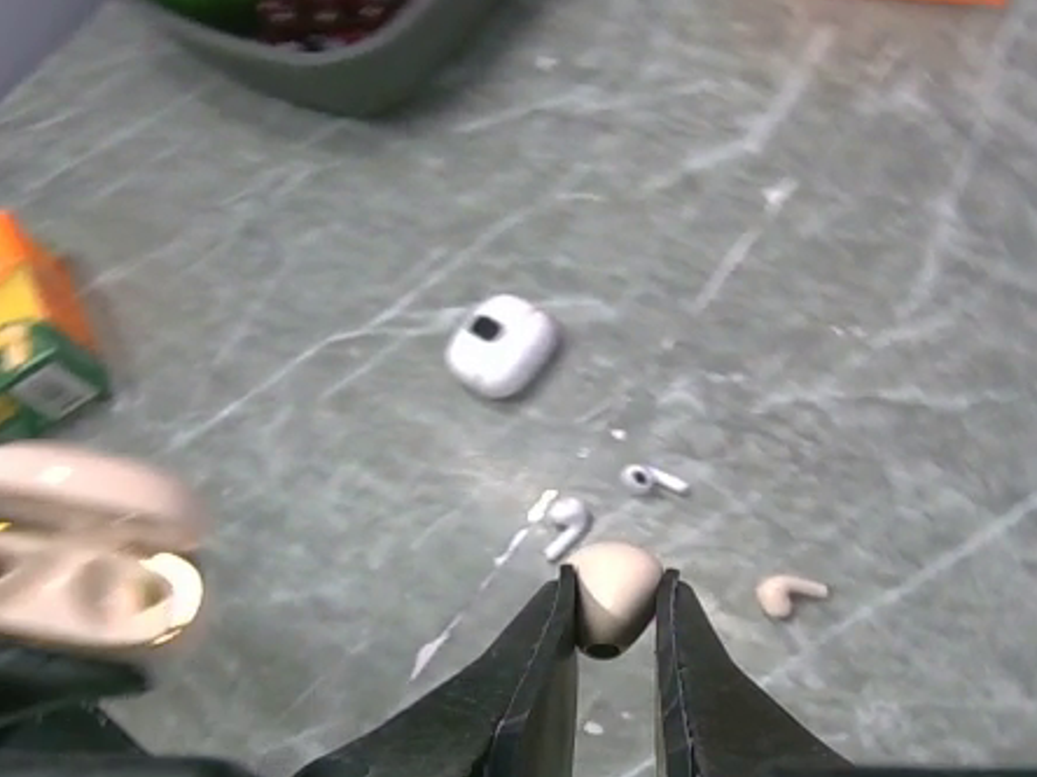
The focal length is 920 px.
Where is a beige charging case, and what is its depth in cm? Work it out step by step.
Location: (78, 565)
Edges: (53, 648), (86, 452)
Size in pixels = sqrt((86 - 53)^2 + (648 - 452)^2) = 199 px
Physical size: about 4.4 cm
Distance = focal length * physical size / size in pixels = 920 * 4.4 / 199 = 20.3 cm
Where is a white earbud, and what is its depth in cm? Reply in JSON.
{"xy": [571, 516], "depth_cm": 43.4}
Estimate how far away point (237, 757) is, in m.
0.424
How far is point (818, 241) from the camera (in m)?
0.481
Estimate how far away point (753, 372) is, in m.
0.458
